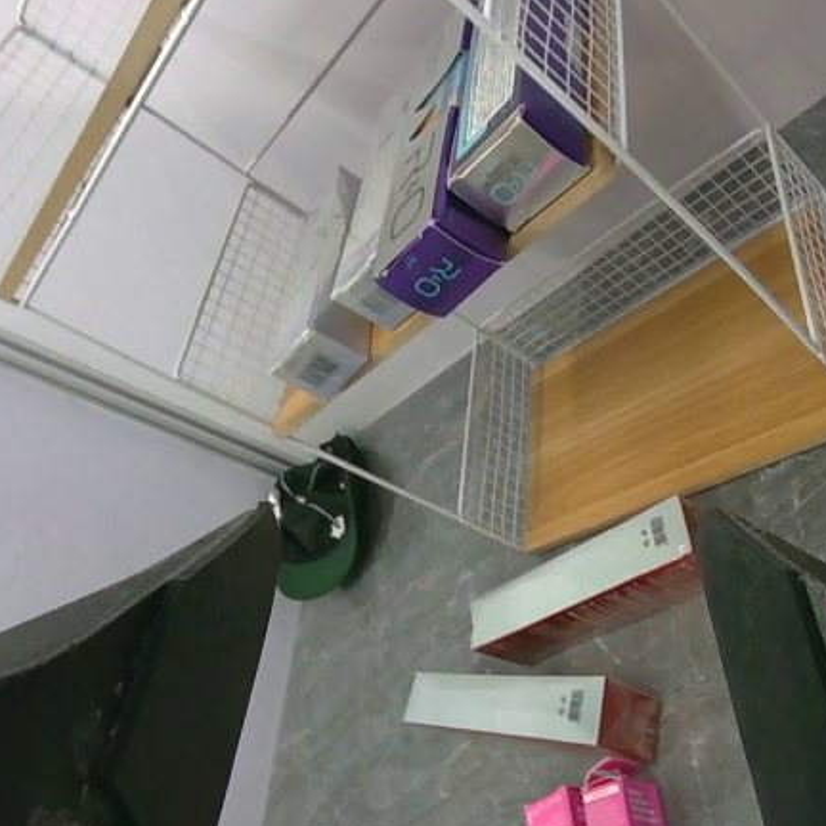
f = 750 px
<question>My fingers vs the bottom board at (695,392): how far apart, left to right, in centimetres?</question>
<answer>Right 14.8 cm.</answer>
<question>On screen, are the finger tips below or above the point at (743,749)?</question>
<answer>Above.</answer>
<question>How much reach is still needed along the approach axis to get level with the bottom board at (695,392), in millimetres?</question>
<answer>Approx. 289 mm.</answer>
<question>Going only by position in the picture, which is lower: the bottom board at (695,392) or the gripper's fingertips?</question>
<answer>The gripper's fingertips.</answer>
